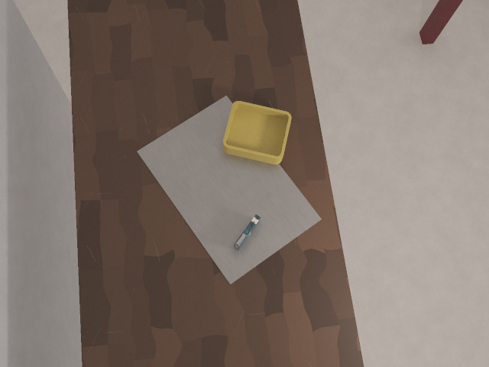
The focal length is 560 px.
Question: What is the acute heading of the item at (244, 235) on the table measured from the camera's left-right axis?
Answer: 55°

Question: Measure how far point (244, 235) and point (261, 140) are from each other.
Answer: 9.0 in

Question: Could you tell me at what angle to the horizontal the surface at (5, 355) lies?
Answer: 90°

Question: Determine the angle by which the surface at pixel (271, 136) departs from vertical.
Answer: 90°

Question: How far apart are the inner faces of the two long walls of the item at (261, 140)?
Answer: 4.0 in

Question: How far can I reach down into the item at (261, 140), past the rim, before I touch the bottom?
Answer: 1.1 in

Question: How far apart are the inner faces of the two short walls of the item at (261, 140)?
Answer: 4.7 in

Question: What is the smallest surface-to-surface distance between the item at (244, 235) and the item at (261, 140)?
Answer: 5.1 in

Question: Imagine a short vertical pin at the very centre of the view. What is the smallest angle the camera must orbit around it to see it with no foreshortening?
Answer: 72°

